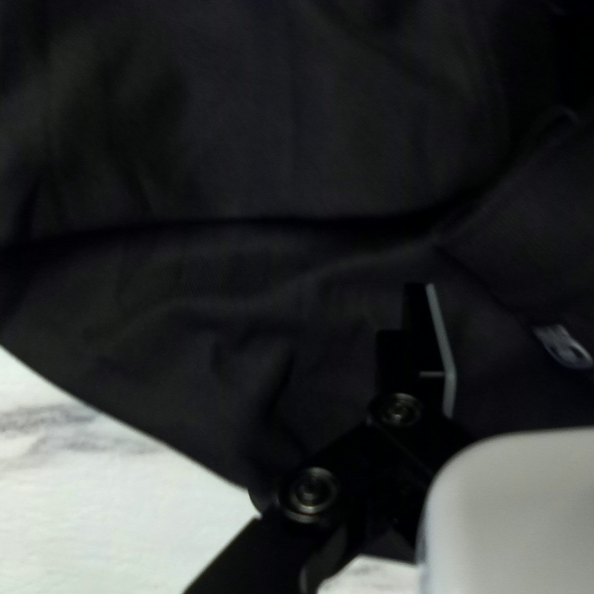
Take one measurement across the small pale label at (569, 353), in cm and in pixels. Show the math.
Real span: about 2.1 cm
Edges: (541, 325), (586, 369)
Span in pixels = sqrt((586 - 541)^2 + (369 - 325)^2) = 63 px
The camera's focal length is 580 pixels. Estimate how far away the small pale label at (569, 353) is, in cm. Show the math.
Depth = focal length * real span / span in pixels = 580 * 2.1 / 63 = 19.3 cm
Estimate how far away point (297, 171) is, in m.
0.170
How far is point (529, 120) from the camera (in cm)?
17.5
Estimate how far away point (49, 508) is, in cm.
23.4
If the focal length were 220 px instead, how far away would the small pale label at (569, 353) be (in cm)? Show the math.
Depth = focal length * real span / span in pixels = 220 * 2.1 / 63 = 7.3 cm
